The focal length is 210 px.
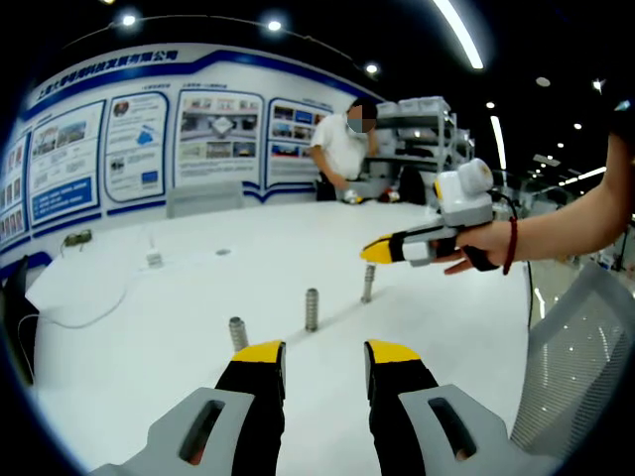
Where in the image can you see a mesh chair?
(585, 367)

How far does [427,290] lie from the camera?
1.132 feet

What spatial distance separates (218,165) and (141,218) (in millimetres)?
968

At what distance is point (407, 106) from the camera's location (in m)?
2.072

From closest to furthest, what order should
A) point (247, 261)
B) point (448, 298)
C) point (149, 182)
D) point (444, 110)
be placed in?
point (448, 298)
point (247, 261)
point (149, 182)
point (444, 110)

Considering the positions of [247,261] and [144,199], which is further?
[144,199]

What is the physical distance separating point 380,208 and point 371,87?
294.9 centimetres

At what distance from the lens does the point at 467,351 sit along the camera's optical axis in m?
0.192

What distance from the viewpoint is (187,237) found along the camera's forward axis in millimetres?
566

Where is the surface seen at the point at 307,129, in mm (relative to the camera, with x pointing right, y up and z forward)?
(-182, 1424, 2367)

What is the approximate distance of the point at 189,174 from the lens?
66.25 inches

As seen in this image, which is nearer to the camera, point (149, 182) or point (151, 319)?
point (151, 319)

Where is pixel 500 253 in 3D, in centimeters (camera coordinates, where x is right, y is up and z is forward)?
(21.3, -1.2, 18.4)

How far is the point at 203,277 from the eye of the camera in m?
0.349

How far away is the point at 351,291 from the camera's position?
1.127ft

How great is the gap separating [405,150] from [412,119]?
45.7 centimetres

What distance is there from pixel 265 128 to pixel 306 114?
60.1cm

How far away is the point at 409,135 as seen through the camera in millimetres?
3410
